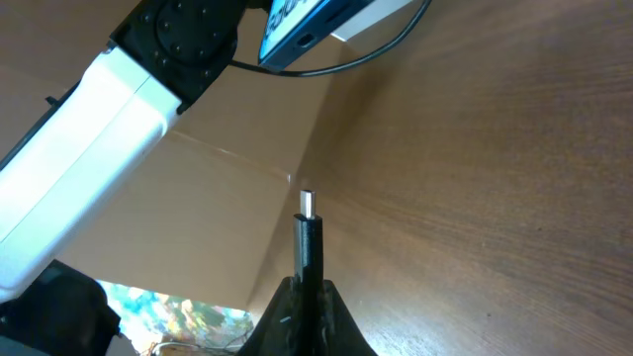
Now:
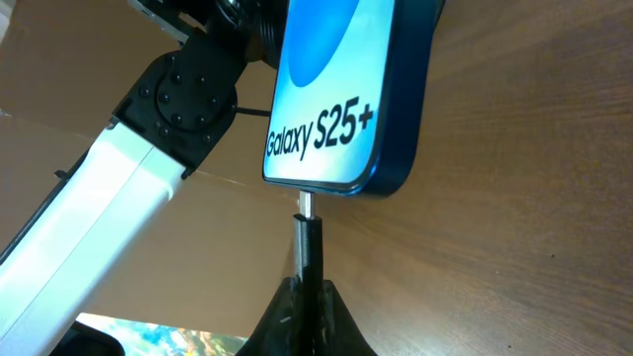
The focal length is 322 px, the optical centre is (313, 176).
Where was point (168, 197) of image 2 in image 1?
[162, 132]
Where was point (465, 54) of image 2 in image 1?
[469, 31]
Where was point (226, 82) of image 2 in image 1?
[228, 18]
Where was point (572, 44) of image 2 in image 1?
[580, 20]
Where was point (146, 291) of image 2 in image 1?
[130, 255]
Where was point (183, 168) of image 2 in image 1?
[179, 102]
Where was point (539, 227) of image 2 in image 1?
[529, 202]
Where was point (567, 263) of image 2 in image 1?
[553, 236]
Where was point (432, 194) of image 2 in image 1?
[425, 169]
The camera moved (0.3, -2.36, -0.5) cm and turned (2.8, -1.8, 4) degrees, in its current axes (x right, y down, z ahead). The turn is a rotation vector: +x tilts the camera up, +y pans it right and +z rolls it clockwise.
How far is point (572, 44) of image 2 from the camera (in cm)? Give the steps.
Same point in image 1: (580, 20)
Lens distortion: small
Without the rotation = (580, 20) rotated by (-2.8, 1.8, -4) degrees = (580, 17)
Shift in y = 17 - 44 = -27 px
Pixels from centre = 17 - 176 = -159 px
Depth = (focal length * move down - pixels from centre * move ahead) / shift = (322 * (-2.36) - (-159) * (-0.5)) / (-27) = (-759.92 - 79.5) / (-27) = -839.42 / (-27) = 31.1 cm
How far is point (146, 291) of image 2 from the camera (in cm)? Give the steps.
Same point in image 1: (130, 255)
Lens distortion: small
Without the rotation = (130, 255) rotated by (-2.8, 1.8, -4) degrees = (147, 283)
Shift in y = 283 - 291 = -8 px, too small to triangulate
Depth by eye ≈ 83.4 cm
